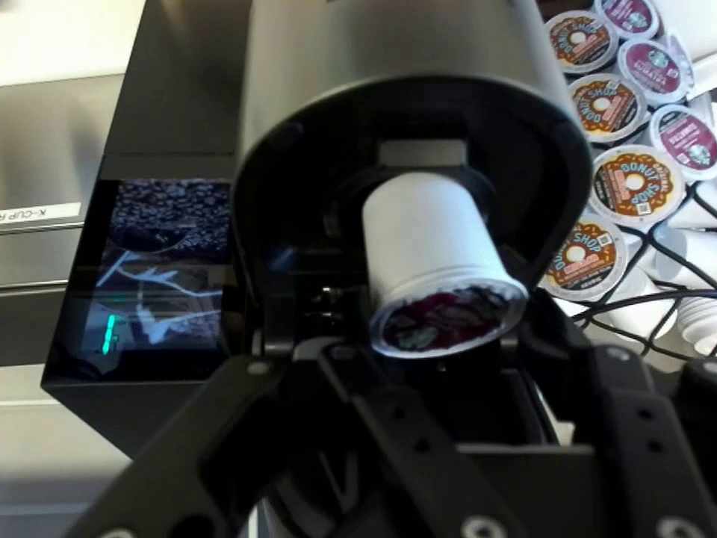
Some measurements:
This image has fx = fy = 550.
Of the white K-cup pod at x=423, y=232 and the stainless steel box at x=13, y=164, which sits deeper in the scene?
The stainless steel box.
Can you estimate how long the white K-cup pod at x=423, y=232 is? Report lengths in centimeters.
Approximately 5.2cm.
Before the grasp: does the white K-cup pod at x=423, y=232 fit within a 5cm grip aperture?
Yep.
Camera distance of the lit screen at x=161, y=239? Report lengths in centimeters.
Approximately 26.0cm.
